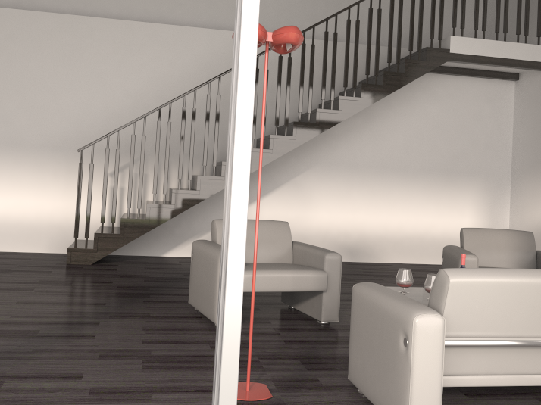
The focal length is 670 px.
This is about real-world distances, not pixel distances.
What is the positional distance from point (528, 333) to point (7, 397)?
2316mm

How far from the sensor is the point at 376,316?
122 inches

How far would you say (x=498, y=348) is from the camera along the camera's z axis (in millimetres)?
2898

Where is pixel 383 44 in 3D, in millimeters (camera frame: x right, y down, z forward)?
(1743, -2451, 10207)

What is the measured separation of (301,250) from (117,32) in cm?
464

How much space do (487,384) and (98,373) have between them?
193 cm

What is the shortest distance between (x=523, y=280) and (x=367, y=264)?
20.4 ft

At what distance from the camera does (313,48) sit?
798cm

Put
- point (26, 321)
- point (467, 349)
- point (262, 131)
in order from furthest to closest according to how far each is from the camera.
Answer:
point (26, 321)
point (262, 131)
point (467, 349)

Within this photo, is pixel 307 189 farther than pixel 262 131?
Yes

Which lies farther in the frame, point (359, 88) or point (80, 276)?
point (359, 88)

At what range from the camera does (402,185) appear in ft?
30.5

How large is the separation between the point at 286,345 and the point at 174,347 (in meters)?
0.71

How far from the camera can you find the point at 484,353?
2.89 m

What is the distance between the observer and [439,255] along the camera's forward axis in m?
9.43

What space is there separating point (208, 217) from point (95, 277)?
2.35 meters

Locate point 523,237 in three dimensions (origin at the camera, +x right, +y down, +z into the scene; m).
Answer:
(2.27, 0.31, 5.98)

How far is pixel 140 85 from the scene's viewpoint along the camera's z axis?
8.60 meters

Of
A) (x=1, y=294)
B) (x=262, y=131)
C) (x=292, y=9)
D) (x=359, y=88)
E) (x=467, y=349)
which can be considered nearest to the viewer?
(x=467, y=349)

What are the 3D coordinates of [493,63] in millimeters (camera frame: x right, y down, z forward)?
(2861, -1774, 8413)

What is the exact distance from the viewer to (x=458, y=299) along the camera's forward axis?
2.78 m

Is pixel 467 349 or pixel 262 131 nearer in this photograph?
pixel 467 349

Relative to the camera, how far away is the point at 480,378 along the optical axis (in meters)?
2.93
